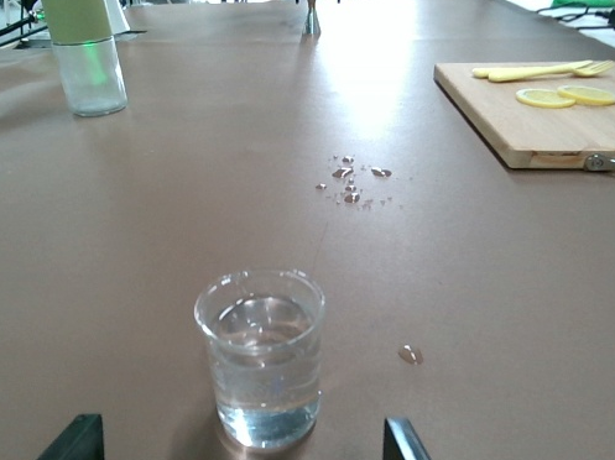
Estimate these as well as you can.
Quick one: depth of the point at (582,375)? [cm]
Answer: Around 22.4 cm.
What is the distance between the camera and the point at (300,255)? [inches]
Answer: About 12.3 in from the camera.
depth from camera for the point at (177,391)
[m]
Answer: Estimated at 0.215 m.
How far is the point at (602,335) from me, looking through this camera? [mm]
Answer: Somewhere near 247 mm.
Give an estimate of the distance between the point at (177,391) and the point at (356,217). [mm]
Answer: roughly 190 mm
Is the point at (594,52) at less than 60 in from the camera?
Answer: yep
